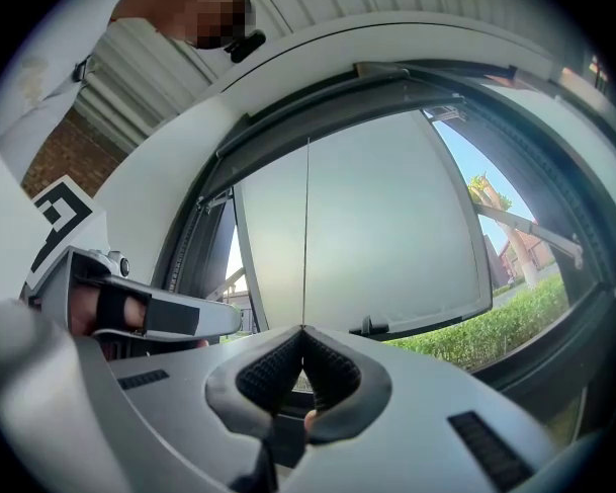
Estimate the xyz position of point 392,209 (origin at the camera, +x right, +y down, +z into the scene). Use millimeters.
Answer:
(254, -113, 418)

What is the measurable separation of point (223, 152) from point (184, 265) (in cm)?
50.4

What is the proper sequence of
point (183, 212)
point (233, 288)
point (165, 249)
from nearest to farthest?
1. point (165, 249)
2. point (183, 212)
3. point (233, 288)

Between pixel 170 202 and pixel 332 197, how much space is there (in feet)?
1.771

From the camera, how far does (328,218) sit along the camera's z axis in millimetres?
487

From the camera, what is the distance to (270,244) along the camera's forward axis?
1.810 ft

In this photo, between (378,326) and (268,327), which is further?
(268,327)

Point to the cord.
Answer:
(305, 253)

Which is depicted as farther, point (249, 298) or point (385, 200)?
point (249, 298)

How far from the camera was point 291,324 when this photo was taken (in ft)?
1.644

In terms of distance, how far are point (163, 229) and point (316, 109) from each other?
641mm

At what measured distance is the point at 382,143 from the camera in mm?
435

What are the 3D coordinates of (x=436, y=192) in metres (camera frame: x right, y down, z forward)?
(0.386, -0.164, 0.370)

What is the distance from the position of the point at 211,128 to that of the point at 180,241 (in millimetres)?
696

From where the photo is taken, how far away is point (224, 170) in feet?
1.804

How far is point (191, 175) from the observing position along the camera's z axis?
482mm

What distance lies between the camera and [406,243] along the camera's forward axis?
39.9cm

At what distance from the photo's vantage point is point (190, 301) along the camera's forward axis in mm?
83
